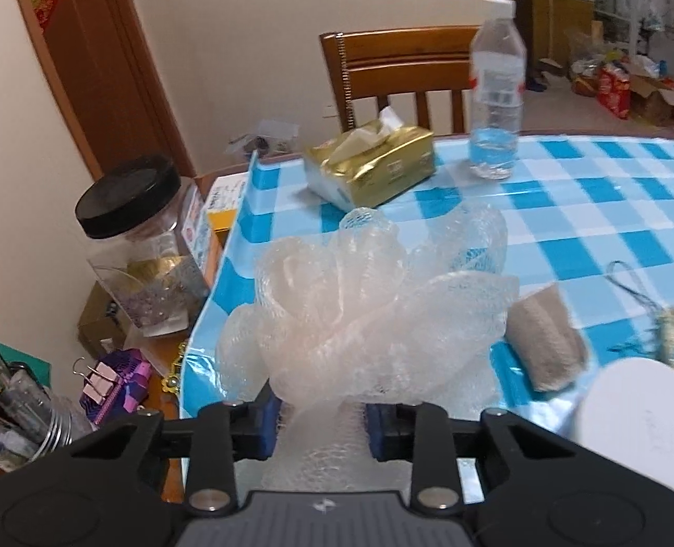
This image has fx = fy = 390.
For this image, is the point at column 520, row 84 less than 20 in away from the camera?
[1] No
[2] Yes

2

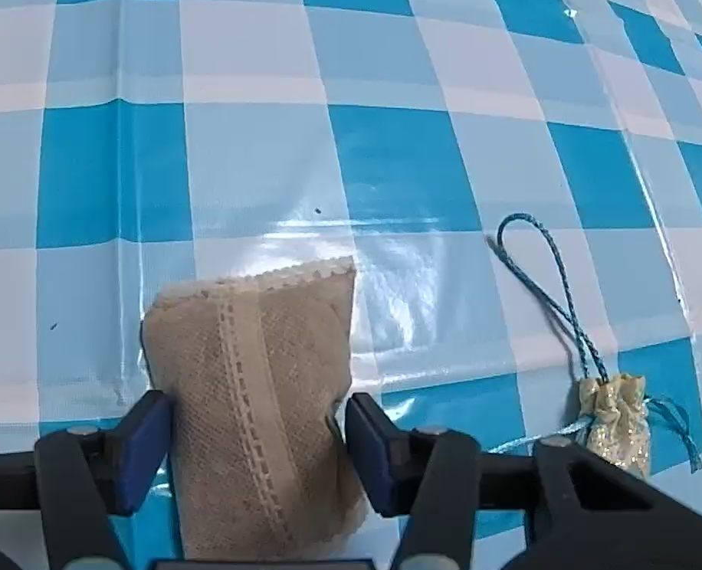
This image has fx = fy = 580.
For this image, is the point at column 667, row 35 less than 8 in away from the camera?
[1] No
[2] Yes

1

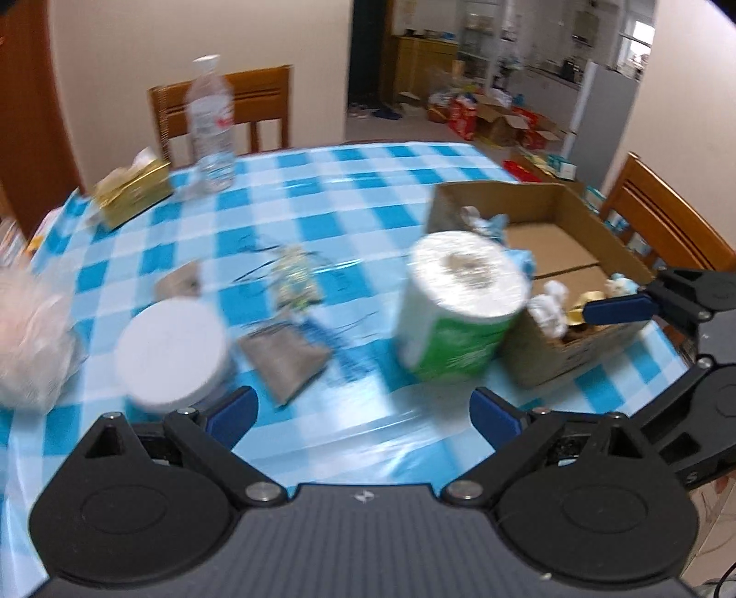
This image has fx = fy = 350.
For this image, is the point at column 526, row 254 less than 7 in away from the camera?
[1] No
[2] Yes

1

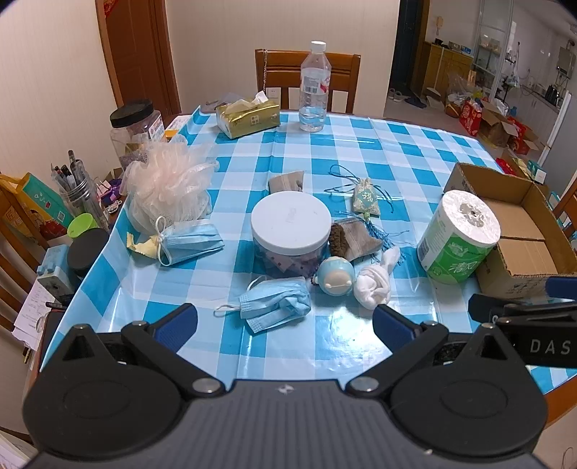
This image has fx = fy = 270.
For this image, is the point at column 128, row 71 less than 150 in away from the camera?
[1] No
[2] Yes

2

